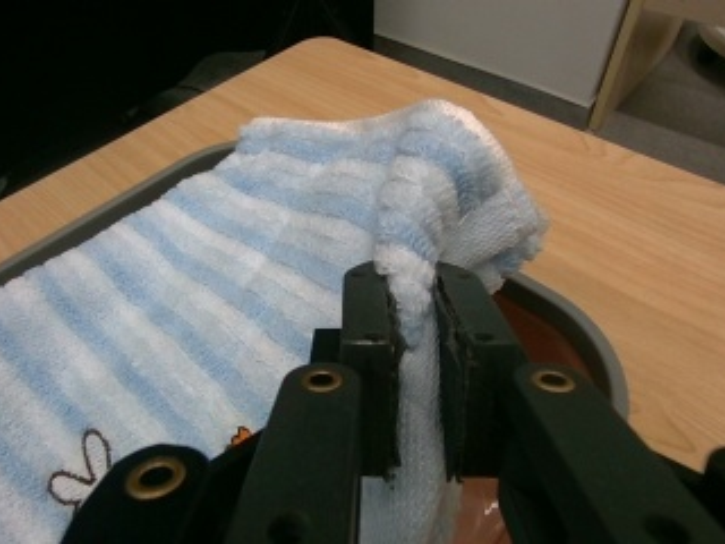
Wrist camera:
am i right that pixel (91, 452) is further from camera than pixel (424, 452)
Yes.

Does pixel (205, 225) lie beyond 23 cm of the camera?
No.

I need to know if pixel (592, 343) is closer than 6.4 cm to the camera.
No.

Where along the depth axis is pixel (451, 35), counting from the camera? Reply in plain English.
About 138.0 cm from the camera.

I want to know how far pixel (261, 300) is from the camera. Reply in plain English.
About 13.3 cm.

How far apart are pixel (91, 452) and pixel (451, 35) in real space, point to point? Reply in plain English.
I'd say 148.6 cm.

